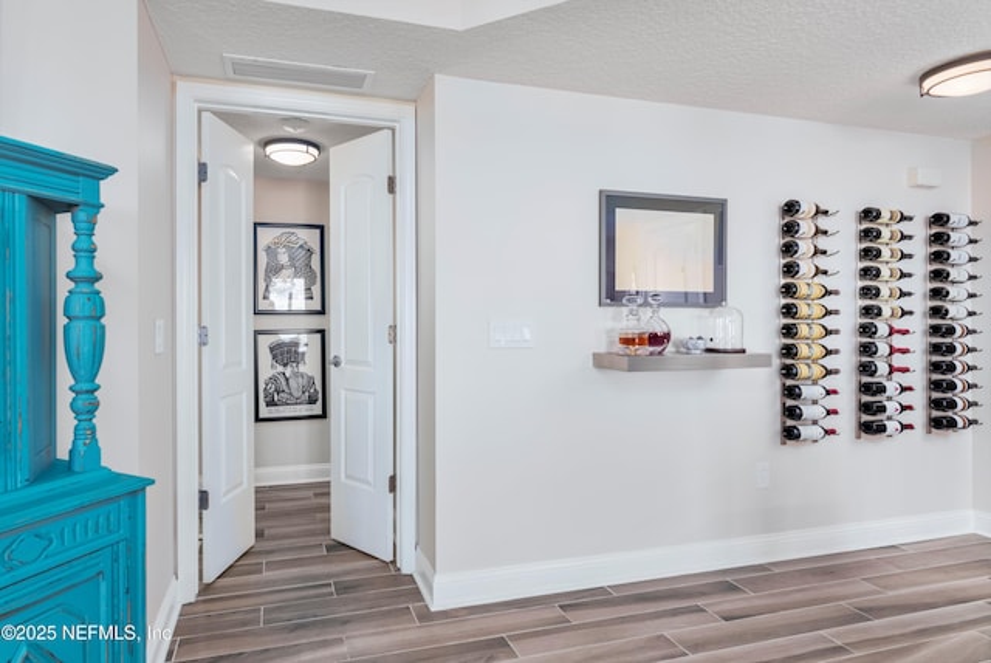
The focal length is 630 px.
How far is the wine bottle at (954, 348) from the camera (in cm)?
355.9
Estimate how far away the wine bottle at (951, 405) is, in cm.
353.7
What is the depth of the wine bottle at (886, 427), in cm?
336.7
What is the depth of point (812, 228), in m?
3.260
